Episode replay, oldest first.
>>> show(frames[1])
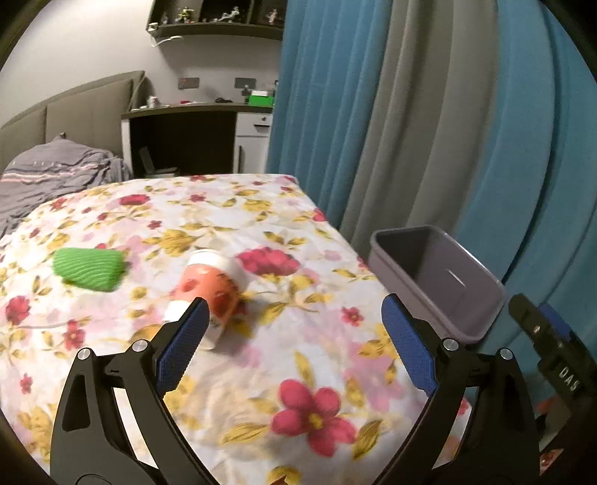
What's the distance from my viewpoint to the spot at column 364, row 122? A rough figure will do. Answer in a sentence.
The picture puts the spot at column 364, row 122 at a depth of 20 inches.
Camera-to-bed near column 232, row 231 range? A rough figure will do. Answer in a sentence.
The bed near column 232, row 231 appears at a camera distance of 15 inches.
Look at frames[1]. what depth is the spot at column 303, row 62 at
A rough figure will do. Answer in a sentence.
Along the camera's viewing axis, the spot at column 303, row 62 is 30 inches out.
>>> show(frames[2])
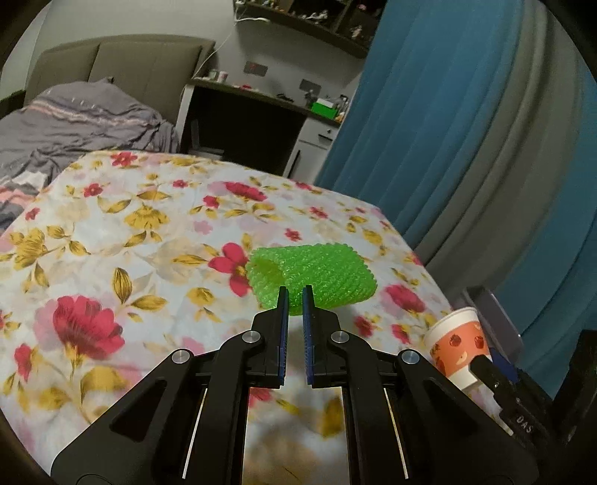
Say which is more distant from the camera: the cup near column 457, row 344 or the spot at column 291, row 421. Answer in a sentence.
Given the cup near column 457, row 344 and the spot at column 291, row 421, the farther one from the lens is the cup near column 457, row 344.
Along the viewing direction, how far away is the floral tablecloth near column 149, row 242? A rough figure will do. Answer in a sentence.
The picture puts the floral tablecloth near column 149, row 242 at a depth of 9 inches.
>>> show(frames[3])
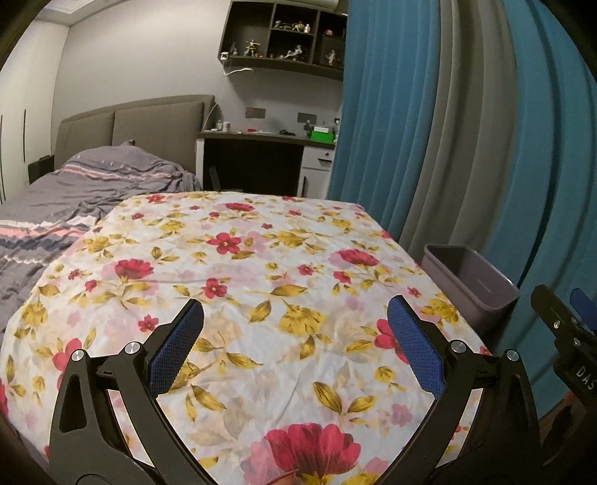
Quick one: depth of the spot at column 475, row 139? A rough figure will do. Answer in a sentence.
The spot at column 475, row 139 is at a depth of 17 inches.
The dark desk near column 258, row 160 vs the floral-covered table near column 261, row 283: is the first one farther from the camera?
yep
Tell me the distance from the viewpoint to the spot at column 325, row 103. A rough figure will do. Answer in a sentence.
The spot at column 325, row 103 is at a depth of 71 inches.
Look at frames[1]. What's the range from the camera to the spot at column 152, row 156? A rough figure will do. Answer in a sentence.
Seen from the camera, the spot at column 152, row 156 lies at a depth of 52 inches.
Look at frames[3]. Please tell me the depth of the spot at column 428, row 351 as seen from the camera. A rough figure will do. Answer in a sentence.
The distance from the camera to the spot at column 428, row 351 is 3 inches.
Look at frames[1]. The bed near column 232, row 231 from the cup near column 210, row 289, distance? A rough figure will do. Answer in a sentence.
A string stretched from the bed near column 232, row 231 to the cup near column 210, row 289 would measure 7 inches.
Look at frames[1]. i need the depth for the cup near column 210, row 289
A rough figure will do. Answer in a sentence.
Seen from the camera, the cup near column 210, row 289 lies at a depth of 8 inches.
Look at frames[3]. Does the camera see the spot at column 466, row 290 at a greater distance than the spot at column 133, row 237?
nope
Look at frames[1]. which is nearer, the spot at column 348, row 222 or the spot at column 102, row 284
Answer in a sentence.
Of the spot at column 348, row 222 and the spot at column 102, row 284, the lower depth value goes to the spot at column 102, row 284.
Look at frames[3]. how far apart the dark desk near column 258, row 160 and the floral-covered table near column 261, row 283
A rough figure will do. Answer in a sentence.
A straight line from the dark desk near column 258, row 160 to the floral-covered table near column 261, row 283 would be 57 inches long.
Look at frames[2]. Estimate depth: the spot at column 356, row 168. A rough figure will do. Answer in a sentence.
The spot at column 356, row 168 appears at a camera distance of 41 inches.
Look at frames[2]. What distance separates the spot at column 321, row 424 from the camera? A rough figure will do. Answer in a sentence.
The spot at column 321, row 424 lies at roughly 6 inches from the camera.
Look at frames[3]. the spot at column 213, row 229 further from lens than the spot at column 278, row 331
yep
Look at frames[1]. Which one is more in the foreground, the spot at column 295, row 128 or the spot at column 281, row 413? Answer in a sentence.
Of the spot at column 295, row 128 and the spot at column 281, row 413, the camera is closer to the spot at column 281, row 413.
